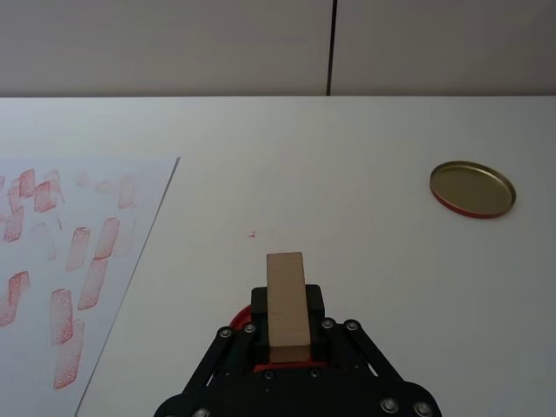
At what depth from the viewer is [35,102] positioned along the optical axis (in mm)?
406

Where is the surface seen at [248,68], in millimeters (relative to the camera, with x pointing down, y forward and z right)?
(-161, 390, -32)

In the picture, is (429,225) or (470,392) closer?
(470,392)

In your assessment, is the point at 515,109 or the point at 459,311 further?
the point at 515,109

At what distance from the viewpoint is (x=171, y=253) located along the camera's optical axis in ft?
0.856

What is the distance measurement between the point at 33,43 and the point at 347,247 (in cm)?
40.2

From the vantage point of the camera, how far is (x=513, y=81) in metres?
0.390

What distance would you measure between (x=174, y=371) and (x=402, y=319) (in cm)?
14.6

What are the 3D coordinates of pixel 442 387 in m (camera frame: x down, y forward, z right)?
(0.102, 0.192, 0.094)

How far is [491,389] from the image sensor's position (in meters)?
0.191

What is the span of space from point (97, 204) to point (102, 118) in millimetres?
136

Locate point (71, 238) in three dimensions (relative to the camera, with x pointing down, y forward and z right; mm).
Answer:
(24, 271, -164)

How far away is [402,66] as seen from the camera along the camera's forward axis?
15.07 inches

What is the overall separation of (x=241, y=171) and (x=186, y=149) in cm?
6.5

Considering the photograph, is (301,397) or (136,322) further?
(136,322)

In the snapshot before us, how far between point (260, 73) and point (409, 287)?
11.25 inches

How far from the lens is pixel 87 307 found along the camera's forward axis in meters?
0.231

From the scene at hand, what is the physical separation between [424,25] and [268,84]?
0.581 feet

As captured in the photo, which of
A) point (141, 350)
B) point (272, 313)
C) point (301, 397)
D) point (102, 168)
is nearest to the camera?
point (301, 397)

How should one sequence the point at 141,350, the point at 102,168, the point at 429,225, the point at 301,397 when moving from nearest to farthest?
the point at 301,397, the point at 141,350, the point at 429,225, the point at 102,168

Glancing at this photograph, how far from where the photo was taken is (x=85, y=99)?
1.343 ft

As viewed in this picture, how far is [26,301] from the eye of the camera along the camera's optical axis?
0.770 feet

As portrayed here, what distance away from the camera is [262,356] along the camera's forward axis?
14.7 cm
